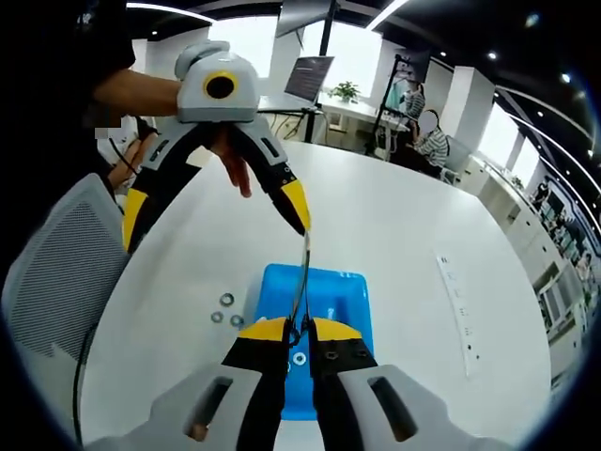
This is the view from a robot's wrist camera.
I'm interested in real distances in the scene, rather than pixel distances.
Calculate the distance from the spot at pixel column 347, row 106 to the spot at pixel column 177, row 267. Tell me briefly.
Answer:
approx 2.426 meters
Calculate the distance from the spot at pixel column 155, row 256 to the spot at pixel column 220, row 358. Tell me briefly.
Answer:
approx 0.194 meters
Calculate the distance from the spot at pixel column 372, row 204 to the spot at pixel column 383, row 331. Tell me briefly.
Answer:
approx 0.306 meters
